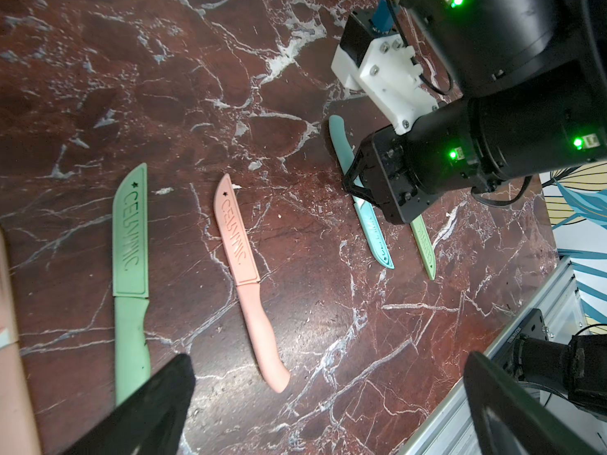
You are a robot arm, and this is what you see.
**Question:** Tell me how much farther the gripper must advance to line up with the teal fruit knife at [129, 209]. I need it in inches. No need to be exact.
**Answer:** About 4 in

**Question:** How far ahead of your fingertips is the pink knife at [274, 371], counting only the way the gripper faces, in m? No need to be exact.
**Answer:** About 0.08 m

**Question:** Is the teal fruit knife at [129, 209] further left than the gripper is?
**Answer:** Yes

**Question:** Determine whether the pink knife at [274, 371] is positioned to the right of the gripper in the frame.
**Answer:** No

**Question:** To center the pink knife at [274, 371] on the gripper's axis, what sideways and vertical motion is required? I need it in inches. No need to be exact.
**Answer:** Left: 2 in and down: 5 in

